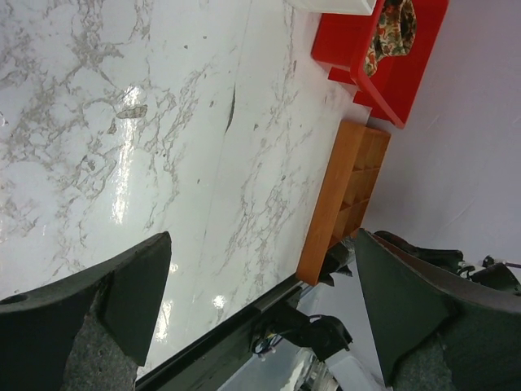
**Question:** With respect to the gripper, is the red tray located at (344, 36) located on the left or on the right? Format: JSON
**Answer:** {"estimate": "right"}

**Question:** Forward gap along the gripper's pointing direction between gripper tips and the red tray (centimetres)? Format: JSON
**Answer:** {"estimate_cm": 32.6}

